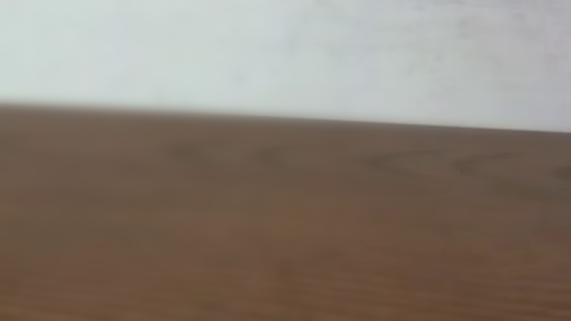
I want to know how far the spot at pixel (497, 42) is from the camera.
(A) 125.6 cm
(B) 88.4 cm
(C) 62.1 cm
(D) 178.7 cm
(C) 62.1 cm
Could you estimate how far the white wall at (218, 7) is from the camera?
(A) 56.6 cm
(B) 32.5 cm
(A) 56.6 cm
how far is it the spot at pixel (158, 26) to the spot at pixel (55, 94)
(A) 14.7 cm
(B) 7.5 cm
(A) 14.7 cm
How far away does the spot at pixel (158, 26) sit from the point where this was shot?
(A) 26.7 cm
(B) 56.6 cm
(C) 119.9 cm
(B) 56.6 cm
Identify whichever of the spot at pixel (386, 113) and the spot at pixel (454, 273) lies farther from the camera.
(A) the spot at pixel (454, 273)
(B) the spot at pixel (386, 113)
(B) the spot at pixel (386, 113)
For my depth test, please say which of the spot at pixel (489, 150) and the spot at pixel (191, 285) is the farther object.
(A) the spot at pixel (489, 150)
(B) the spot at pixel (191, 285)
(A) the spot at pixel (489, 150)
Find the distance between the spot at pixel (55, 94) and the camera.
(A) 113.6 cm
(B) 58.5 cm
(B) 58.5 cm
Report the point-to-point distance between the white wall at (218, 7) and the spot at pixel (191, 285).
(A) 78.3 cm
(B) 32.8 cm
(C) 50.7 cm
(B) 32.8 cm
